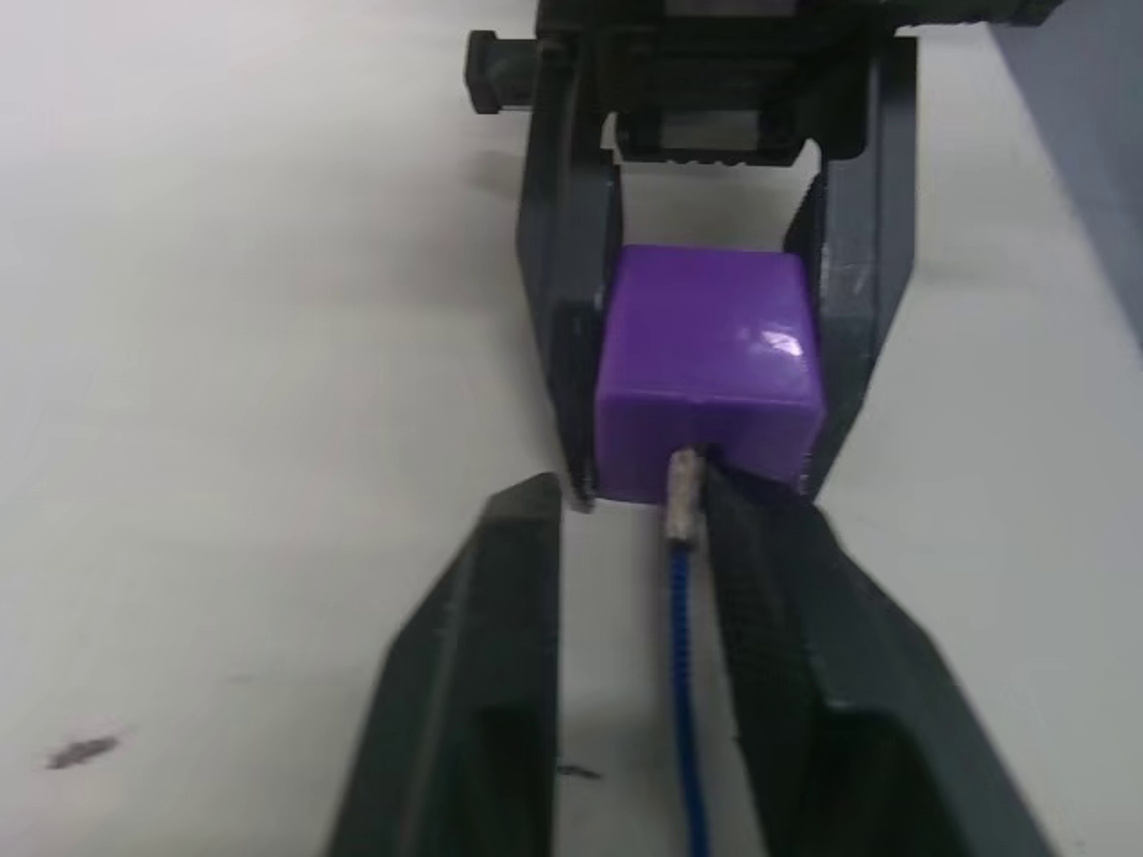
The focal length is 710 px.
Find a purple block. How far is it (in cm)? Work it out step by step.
Pixel: (708, 347)
Opposite edges: (600, 374), (818, 374)
Size in the image = 818 - 600 = 218 px
Actual size ~ 2.9 cm
Distance from the camera = focal length * actual size / size in the image = 710 * 2.9 / 218 = 9.4 cm
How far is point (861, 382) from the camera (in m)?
0.097
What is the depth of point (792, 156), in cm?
12.7
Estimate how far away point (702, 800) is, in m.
0.084
